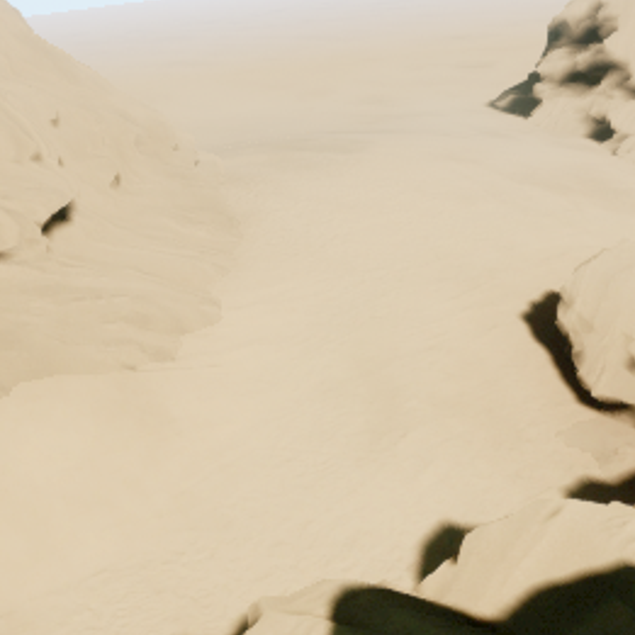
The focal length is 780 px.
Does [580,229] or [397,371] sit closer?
[397,371]

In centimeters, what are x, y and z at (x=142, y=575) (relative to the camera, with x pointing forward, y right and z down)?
(2285, -520, 740)

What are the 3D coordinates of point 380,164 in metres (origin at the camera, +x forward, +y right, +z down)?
(50.25, 3.81, -9.97)

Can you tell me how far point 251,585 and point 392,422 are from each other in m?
8.34

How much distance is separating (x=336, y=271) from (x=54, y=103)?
1509 cm

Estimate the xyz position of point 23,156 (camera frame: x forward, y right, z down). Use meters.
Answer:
(28.19, -11.34, -6.18)

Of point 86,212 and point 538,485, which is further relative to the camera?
point 86,212

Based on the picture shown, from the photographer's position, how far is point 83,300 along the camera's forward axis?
27.8 meters

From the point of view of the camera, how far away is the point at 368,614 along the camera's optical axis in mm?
9628

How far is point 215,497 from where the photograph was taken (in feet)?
84.0

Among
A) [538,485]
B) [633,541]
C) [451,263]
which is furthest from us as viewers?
[451,263]

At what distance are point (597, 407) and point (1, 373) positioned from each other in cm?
2178

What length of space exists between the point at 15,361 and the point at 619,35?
72.8m

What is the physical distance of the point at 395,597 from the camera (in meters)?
9.99

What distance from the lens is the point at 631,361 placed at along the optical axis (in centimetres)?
3059

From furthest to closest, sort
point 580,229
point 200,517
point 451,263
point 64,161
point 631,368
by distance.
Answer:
point 580,229
point 451,263
point 64,161
point 631,368
point 200,517

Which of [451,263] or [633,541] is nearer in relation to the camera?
[633,541]

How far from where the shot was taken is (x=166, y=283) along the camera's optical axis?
31514 millimetres

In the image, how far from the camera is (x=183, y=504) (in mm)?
25186

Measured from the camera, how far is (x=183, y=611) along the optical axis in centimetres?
2215

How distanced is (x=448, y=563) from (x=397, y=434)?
1801 centimetres

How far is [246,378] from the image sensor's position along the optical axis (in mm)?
29906

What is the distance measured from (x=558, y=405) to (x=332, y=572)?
12.0 m
